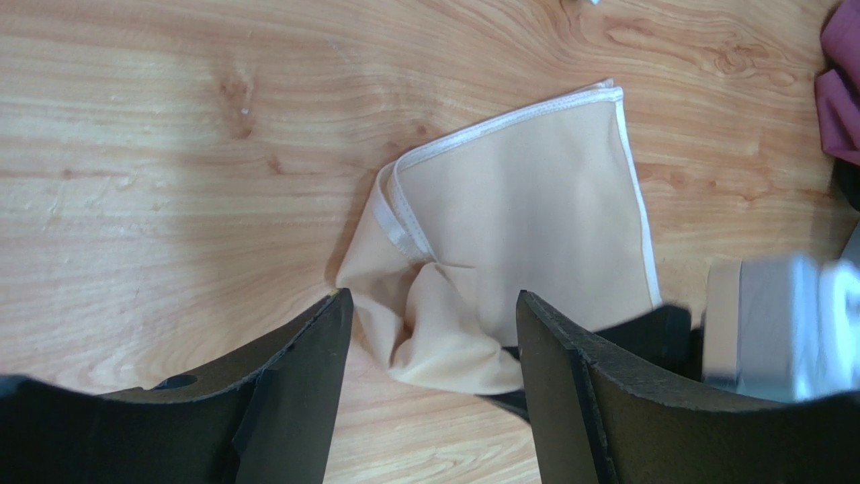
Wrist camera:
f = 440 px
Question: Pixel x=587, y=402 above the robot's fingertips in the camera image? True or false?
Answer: False.

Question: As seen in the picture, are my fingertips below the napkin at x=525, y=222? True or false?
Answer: True.

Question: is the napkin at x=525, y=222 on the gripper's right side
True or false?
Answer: true

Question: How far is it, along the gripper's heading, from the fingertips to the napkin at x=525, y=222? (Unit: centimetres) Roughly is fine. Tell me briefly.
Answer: Around 11 cm forward.

